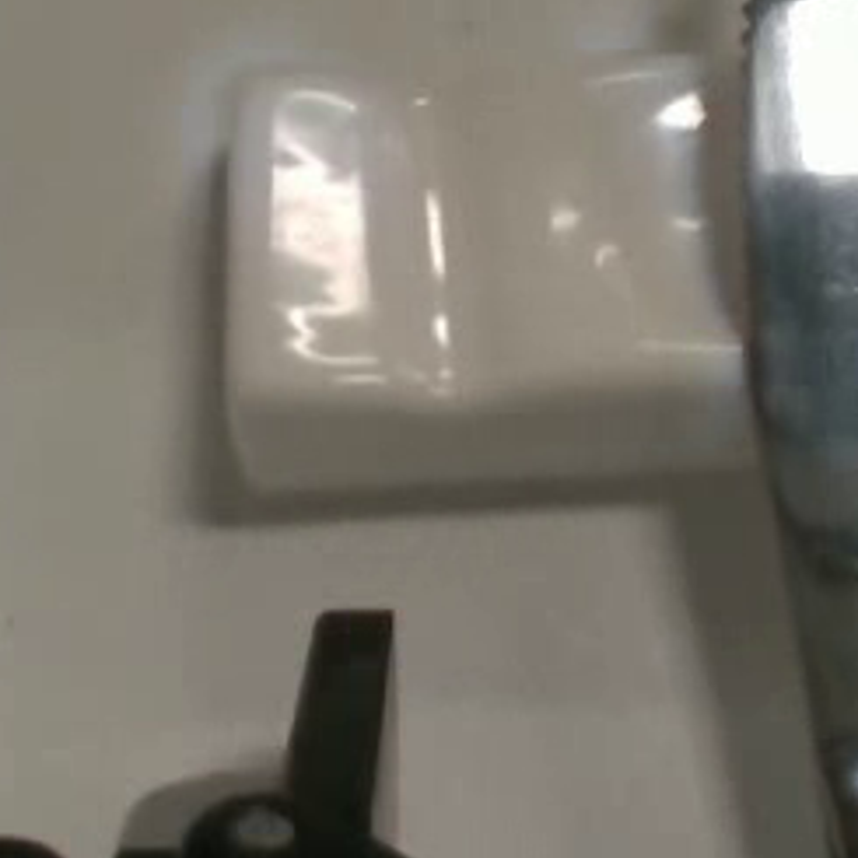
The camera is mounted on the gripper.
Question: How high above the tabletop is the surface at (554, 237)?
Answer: Around 0.017m

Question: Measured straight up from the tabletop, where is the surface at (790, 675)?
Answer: Around 0.000m

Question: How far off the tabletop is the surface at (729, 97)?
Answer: Around 0.018m

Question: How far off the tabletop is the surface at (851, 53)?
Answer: Around 0.029m

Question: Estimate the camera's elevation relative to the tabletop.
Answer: Around 0.212m

